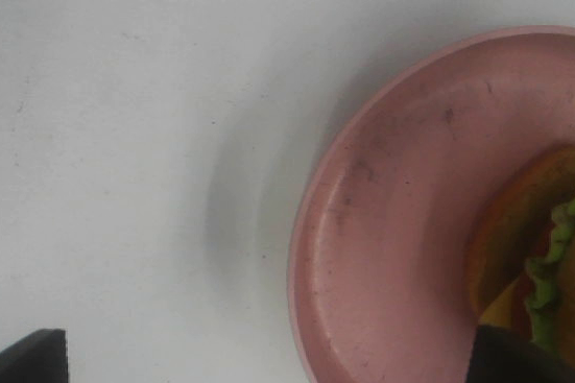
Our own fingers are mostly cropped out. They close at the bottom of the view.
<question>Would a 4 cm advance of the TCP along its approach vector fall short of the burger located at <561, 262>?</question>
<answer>Yes.</answer>
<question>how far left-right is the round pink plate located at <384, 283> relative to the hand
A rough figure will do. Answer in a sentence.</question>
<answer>Compared with the fingertips, the round pink plate located at <384, 283> sits off to the side by 6 cm to the right.</answer>
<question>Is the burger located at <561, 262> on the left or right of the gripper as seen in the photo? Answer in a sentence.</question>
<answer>With the gripper as reference, the burger located at <561, 262> sits to the right.</answer>
